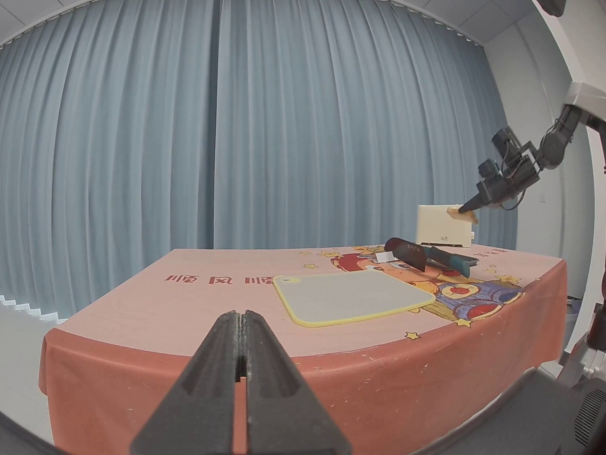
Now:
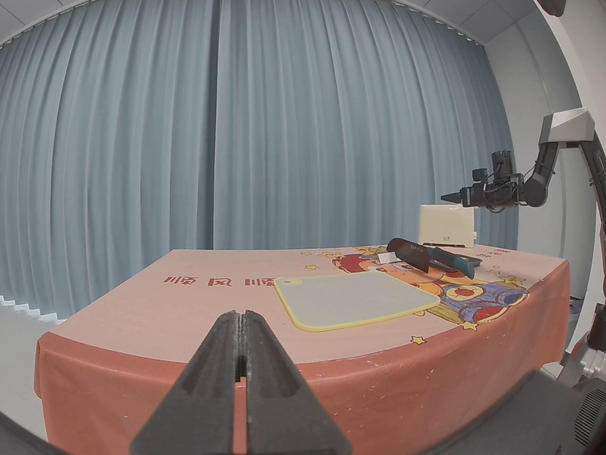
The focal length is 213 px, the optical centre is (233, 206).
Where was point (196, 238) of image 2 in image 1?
[196, 238]
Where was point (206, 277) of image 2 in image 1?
[207, 276]
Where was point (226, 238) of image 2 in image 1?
[226, 237]
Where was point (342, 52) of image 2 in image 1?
[342, 53]
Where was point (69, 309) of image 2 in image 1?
[70, 308]
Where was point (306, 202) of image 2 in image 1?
[305, 202]
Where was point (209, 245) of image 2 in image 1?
[210, 245]
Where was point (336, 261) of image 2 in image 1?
[334, 261]
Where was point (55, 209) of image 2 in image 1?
[56, 209]
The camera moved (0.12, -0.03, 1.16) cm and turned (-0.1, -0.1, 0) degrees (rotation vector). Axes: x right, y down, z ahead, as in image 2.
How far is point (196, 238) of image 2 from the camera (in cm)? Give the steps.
In image 1: (196, 238)
Lens distortion: small
Without the rotation = (196, 238) rotated by (0.1, 0.1, 0) degrees = (196, 238)
Disparity in x = 196 - 196 = 0 px, too small to triangulate
Depth ≈ 120.4 cm
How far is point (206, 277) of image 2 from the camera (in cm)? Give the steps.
In image 1: (207, 276)
Lens distortion: small
Without the rotation = (207, 276) rotated by (0.1, 0.1, 0) degrees = (207, 276)
Disparity in x = 207 - 206 = 1 px, too small to triangulate
Depth ≈ 44.7 cm
